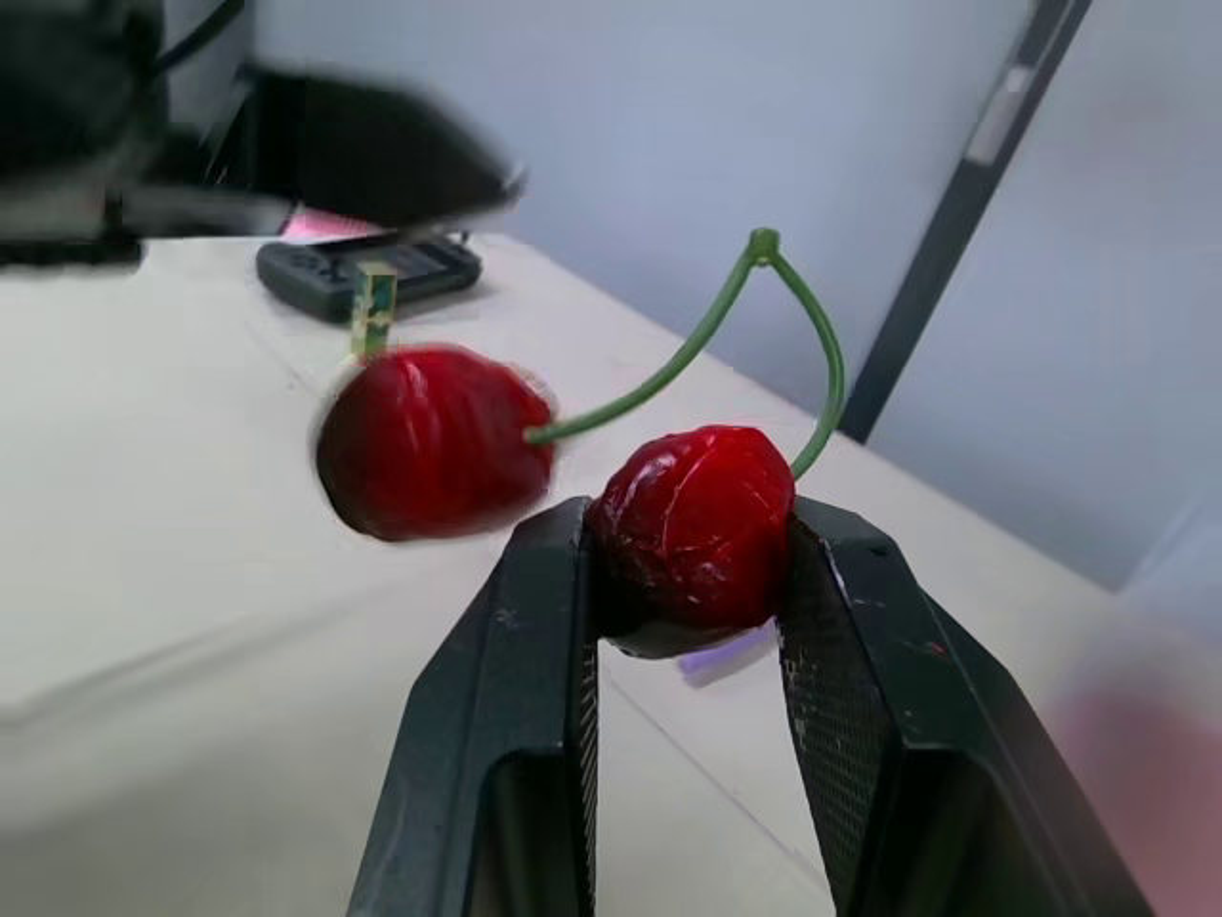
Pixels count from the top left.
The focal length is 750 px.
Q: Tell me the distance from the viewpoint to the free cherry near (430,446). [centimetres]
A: The free cherry near (430,446) sits about 8.9 cm away.
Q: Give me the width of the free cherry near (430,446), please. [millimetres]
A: That'd be about 29 mm.
